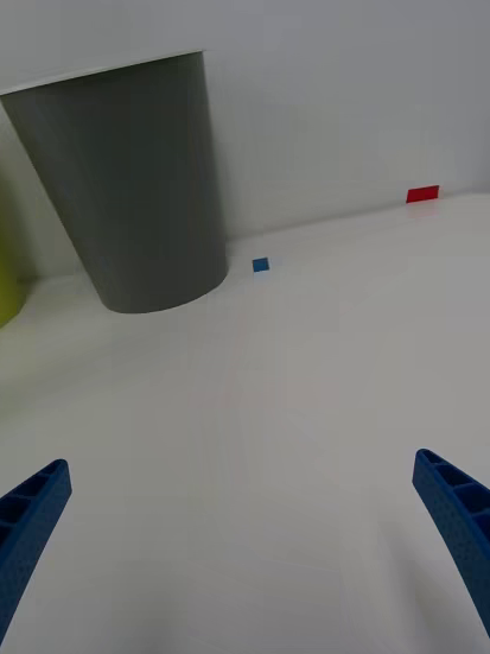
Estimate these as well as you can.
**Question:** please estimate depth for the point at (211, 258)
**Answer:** ~51.5 centimeters

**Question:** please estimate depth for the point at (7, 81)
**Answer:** ~53.6 centimeters

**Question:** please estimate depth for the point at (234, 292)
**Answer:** ~51.1 centimeters

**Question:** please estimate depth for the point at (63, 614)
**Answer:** ~23.0 centimeters

